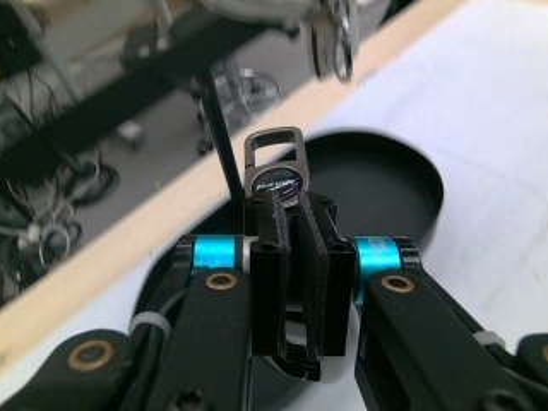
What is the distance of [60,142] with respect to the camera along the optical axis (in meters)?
0.177

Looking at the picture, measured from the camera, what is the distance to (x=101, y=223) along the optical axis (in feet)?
4.181

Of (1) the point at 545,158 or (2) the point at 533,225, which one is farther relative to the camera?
(1) the point at 545,158

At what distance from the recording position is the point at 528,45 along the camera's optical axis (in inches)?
18.40

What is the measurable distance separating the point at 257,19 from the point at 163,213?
0.249 metres

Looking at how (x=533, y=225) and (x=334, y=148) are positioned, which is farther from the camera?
(x=334, y=148)

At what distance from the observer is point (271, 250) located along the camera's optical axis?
0.270 feet

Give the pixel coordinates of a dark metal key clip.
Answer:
[278,168]

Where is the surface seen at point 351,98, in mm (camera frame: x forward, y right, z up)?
(457, 93, 130)

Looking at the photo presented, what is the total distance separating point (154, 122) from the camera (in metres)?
1.597

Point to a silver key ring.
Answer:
[334, 41]

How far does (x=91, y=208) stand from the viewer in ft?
4.365

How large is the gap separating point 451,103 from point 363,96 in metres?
0.095

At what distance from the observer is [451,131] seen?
395mm

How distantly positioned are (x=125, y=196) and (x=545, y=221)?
1.284 meters

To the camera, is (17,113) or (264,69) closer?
(17,113)

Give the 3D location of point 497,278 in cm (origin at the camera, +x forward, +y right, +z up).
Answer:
(28.9, 16.8, -5.5)

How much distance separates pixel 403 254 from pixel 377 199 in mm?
277

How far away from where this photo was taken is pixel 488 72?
0.445 m
